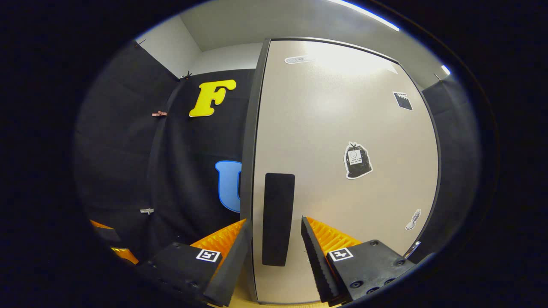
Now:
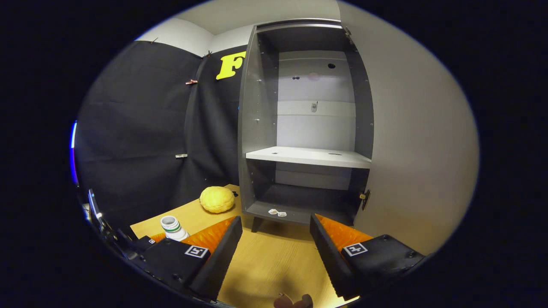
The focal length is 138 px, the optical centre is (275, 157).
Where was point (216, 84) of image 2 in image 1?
[189, 124]
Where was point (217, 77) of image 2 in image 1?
[191, 113]
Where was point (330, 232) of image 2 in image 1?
on the gripper
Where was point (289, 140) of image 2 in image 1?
hidden
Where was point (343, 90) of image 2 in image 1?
hidden
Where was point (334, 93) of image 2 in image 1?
hidden
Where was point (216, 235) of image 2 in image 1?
on the gripper
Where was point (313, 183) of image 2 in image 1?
hidden
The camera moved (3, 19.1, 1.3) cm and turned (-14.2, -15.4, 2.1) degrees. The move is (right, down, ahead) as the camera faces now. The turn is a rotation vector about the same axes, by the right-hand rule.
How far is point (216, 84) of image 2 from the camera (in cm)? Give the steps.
Match in image 1: (189, 124)
Lens distortion: too large to triangulate
Estimated depth: about 89.2 cm
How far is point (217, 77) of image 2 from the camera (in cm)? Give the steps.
Match in image 1: (191, 113)
Lens distortion: too large to triangulate
Estimated depth: about 89.2 cm
